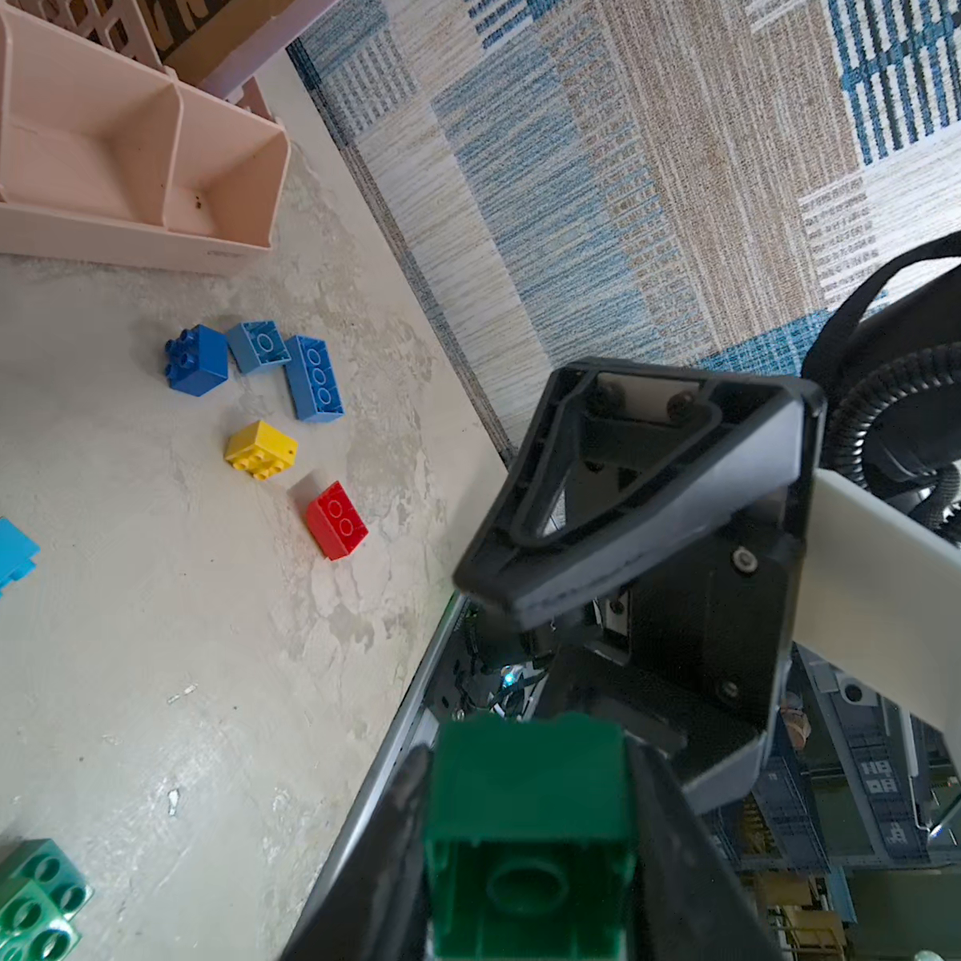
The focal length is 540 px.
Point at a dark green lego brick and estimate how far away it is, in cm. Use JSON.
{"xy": [528, 822], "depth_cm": 7.1}
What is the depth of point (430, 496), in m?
0.564
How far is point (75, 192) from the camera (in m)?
0.293
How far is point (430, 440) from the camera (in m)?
0.596
